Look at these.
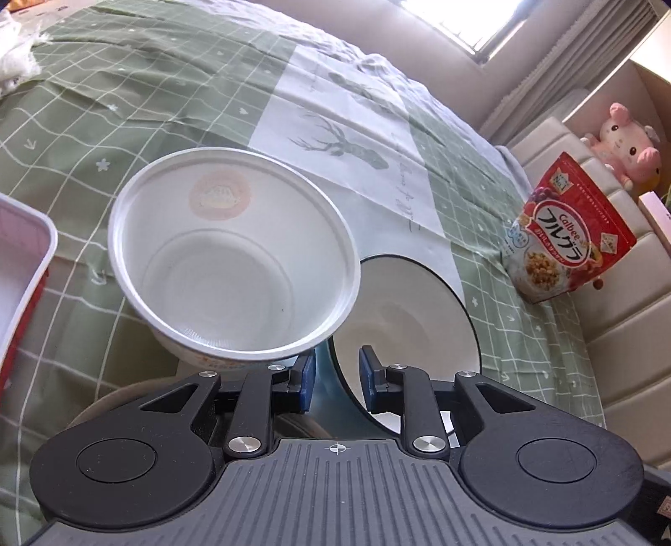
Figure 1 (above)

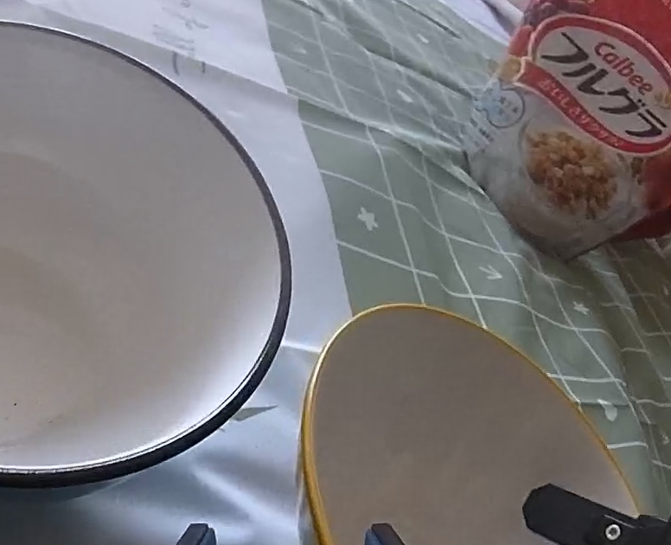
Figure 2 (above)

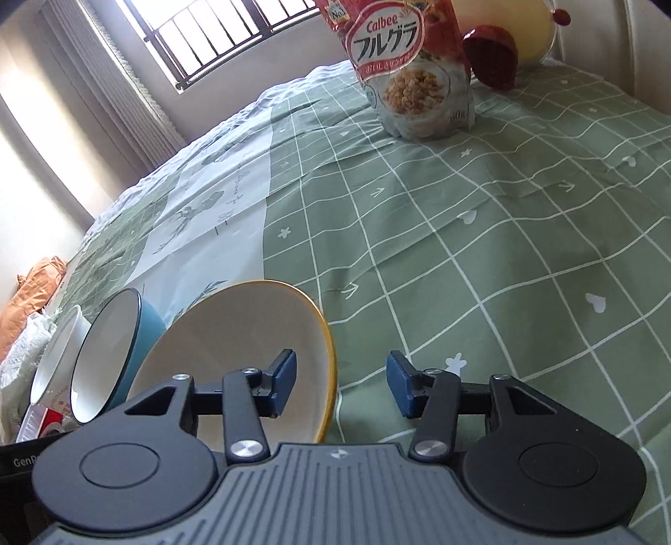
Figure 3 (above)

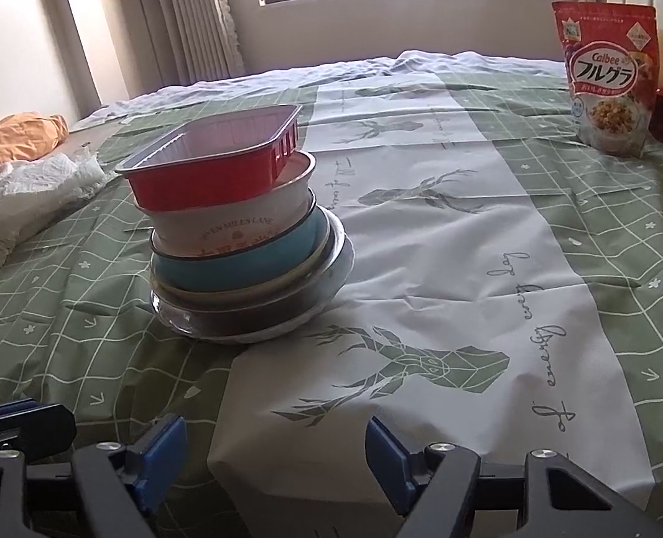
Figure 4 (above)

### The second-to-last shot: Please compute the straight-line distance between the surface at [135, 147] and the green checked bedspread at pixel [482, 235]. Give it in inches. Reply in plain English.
Straight line: 95.9 in.

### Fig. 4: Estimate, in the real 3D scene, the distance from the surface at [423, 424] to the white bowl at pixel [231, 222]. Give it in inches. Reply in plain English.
Close to 7.2 in.

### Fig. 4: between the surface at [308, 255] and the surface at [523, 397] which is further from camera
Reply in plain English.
the surface at [308, 255]

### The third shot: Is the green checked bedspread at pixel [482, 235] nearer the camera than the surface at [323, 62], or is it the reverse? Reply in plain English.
The green checked bedspread at pixel [482, 235] is in front.

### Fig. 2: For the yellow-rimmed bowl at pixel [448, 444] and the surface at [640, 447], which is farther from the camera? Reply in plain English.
The surface at [640, 447], by depth.

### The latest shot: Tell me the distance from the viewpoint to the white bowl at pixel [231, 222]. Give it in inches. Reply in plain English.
It's 12.4 in away.

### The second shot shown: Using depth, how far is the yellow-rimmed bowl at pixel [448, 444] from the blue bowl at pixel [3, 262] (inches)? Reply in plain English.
About 6.1 in apart.

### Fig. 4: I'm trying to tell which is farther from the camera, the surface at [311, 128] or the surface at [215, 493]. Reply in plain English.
It would be the surface at [311, 128].

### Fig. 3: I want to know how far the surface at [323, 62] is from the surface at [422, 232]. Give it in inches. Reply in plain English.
Around 75.3 in, point to point.

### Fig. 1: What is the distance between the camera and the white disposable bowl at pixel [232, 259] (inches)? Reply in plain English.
About 8.8 in.

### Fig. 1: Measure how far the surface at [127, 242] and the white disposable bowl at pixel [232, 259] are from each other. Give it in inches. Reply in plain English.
About 3.6 in.

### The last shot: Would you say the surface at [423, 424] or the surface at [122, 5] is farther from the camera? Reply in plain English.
The surface at [122, 5] is further away.

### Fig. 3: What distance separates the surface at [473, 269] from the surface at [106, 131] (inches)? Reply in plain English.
That's roughly 101.5 in.

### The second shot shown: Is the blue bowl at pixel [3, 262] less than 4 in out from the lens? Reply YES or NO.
NO

